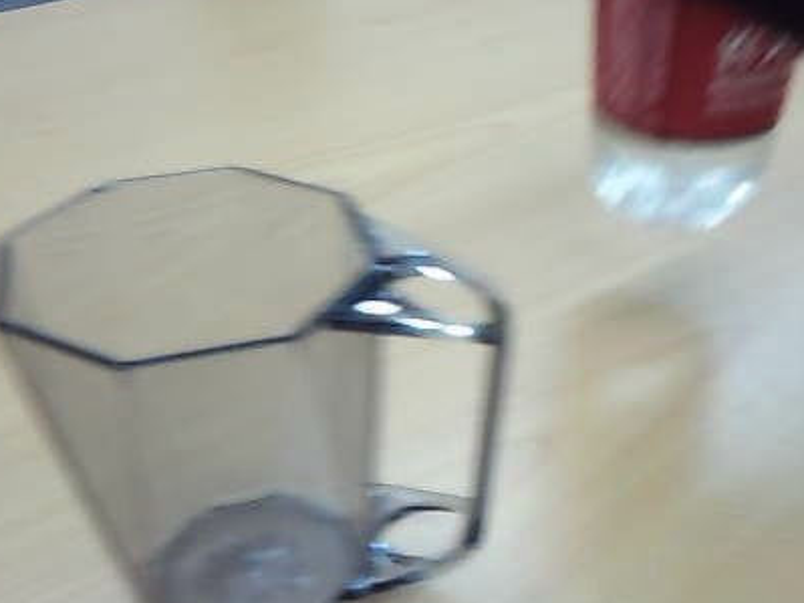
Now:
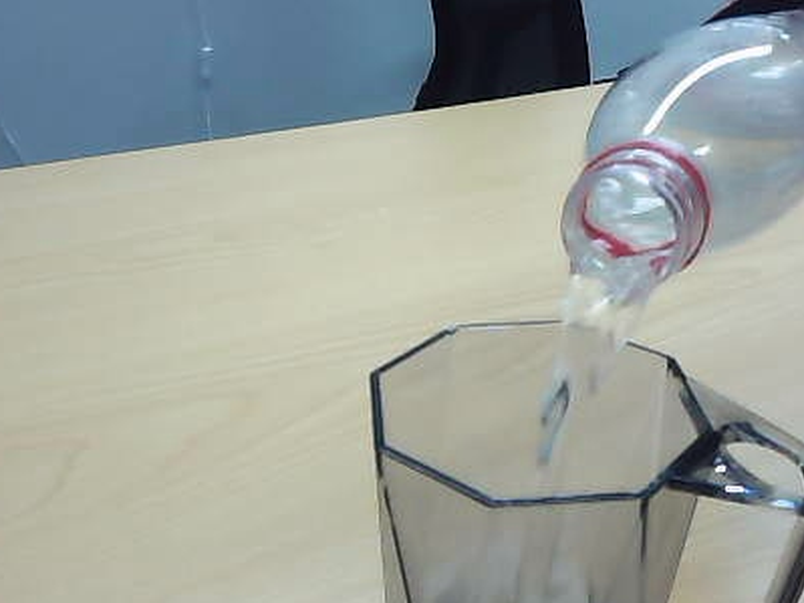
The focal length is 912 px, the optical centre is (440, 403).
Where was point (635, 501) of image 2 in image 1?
[288, 344]
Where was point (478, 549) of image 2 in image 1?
[134, 424]
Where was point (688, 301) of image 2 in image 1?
[445, 160]
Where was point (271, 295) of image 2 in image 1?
out of view
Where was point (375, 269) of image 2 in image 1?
[110, 154]
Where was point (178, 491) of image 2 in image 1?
out of view
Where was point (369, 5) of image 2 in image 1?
out of view
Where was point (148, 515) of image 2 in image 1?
out of view
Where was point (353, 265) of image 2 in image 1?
[84, 152]
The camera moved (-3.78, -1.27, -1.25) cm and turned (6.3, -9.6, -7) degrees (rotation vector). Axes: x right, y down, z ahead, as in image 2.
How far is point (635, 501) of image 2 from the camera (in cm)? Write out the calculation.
Same point in image 1: (288, 344)
Lens distortion: small
Corrected for the turn = (288, 344) rotated by (-6.3, 9.6, 7) degrees = (444, 436)
Disparity in x = 444 - 635 = -191 px
Pixels from centre = 444 - 440 = 4 px
Depth = (focal length * move right - pixels from centre * move ahead) / disparity = (912 * (-3.78) - 4 * (-1.25)) / (-191) = (-3447.36 - (-5)) / (-191) = -3442.36 / (-191) = 18.0 cm
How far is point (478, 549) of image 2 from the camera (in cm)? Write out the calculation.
Same point in image 1: (134, 424)
Lens distortion: small
Corrected for the turn = (134, 424) rotated by (-6.3, 9.6, 7) degrees = (289, 495)
Disparity in x = 289 - 478 = -189 px
Pixels from centre = 289 - 440 = -151 px
Depth = (focal length * move right - pixels from centre * move ahead) / disparity = (912 * (-3.78) - (-151) * (-1.25)) / (-189) = (-3447.36 - 188.75) / (-189) = -3636.11 / (-189) = 19.2 cm
